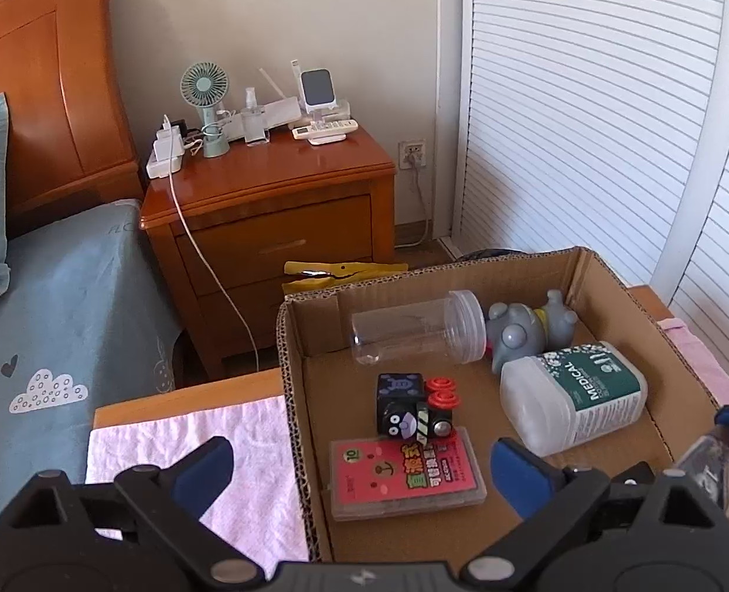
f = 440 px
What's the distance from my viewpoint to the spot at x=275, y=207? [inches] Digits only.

30.2

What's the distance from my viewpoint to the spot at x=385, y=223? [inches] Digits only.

34.4

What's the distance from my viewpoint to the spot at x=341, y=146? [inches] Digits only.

33.5

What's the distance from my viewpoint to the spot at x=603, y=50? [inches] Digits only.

22.8

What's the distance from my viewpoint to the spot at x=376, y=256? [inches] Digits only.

36.3

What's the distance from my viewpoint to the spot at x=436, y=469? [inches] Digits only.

9.3

